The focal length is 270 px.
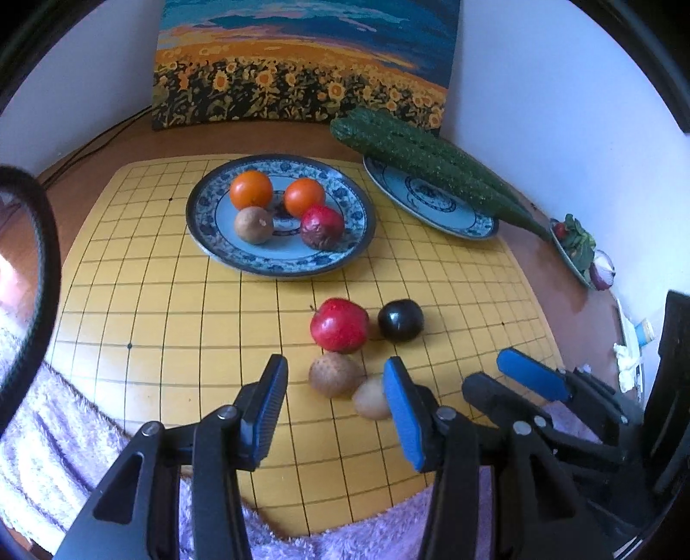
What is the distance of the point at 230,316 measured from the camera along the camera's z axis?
14.8 centimetres

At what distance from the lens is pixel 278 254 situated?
17.6cm

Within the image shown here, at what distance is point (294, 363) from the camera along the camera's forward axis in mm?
142

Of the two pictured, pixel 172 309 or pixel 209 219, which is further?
pixel 209 219

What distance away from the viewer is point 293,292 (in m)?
0.168

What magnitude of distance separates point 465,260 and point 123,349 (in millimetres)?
285

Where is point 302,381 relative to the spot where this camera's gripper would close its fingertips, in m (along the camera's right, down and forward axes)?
(-0.017, 0.013, 0.008)

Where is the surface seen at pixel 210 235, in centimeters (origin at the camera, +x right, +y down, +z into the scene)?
(-8.6, -4.1, 16.7)

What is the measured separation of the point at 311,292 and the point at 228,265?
0.183 feet

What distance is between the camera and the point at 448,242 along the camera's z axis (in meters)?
0.241

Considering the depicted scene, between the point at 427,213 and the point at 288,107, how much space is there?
0.845 feet

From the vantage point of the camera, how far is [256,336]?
0.478ft

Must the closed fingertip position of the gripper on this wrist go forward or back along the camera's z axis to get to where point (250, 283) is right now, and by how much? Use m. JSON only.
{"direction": "forward", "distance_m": 0.033}

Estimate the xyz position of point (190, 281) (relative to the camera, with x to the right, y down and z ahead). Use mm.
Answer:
(-93, -8, 153)

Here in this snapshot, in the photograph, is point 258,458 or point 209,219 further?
point 209,219

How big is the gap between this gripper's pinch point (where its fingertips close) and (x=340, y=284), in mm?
65

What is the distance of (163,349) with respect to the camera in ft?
0.412

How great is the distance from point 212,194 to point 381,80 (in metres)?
0.341

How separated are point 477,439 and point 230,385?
11.7 centimetres

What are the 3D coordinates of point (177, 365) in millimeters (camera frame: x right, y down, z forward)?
(-87, 39, 124)

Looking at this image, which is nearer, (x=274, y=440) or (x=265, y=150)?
(x=274, y=440)

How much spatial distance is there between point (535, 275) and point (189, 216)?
0.375m

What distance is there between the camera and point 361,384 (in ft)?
0.431

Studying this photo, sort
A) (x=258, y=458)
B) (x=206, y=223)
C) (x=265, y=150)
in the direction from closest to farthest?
(x=258, y=458), (x=206, y=223), (x=265, y=150)

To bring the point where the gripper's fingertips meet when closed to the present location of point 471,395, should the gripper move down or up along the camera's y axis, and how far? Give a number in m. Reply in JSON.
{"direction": "down", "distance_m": 0.018}

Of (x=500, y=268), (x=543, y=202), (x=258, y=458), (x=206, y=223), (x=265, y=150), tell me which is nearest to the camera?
(x=258, y=458)

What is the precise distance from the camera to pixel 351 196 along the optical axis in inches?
8.79
